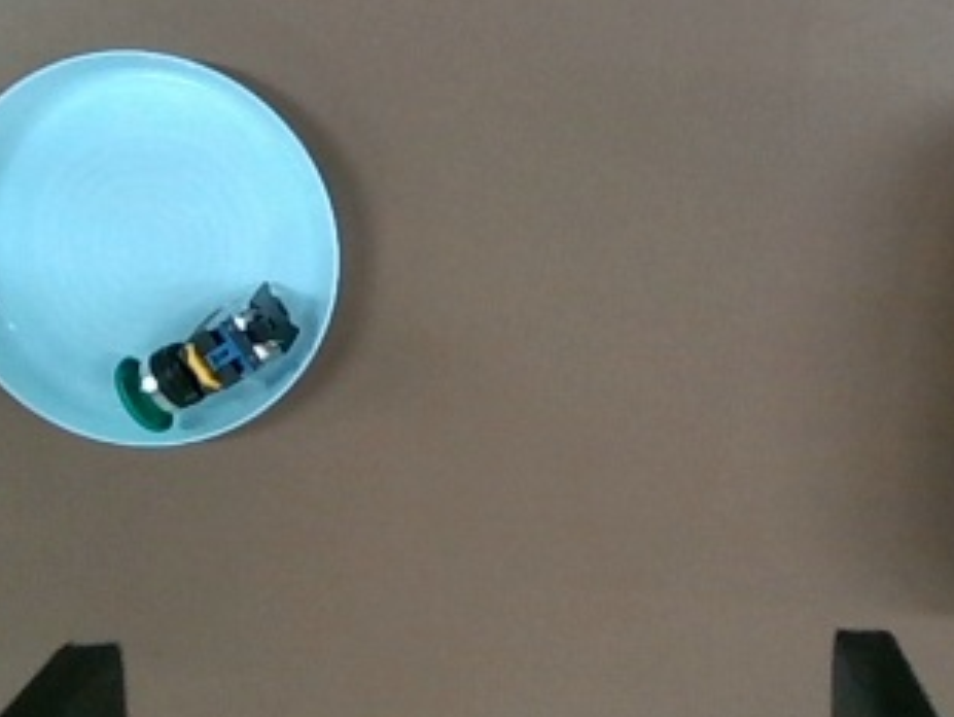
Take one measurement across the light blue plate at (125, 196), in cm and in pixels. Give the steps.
Actual span: about 18.0 cm
Edge pixels: (2, 385), (273, 114)
Span in pixels = sqrt((273 - 2)^2 + (385 - 114)^2) = 383 px
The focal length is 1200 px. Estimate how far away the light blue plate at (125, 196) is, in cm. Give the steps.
Distance = focal length * actual span / span in pixels = 1200 * 18.0 / 383 = 56.4 cm
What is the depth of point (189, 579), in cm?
58.7
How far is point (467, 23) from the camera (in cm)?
54.3
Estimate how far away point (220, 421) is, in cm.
55.3
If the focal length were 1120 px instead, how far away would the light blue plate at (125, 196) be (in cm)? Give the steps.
Distance = focal length * actual span / span in pixels = 1120 * 18.0 / 383 = 52.6 cm
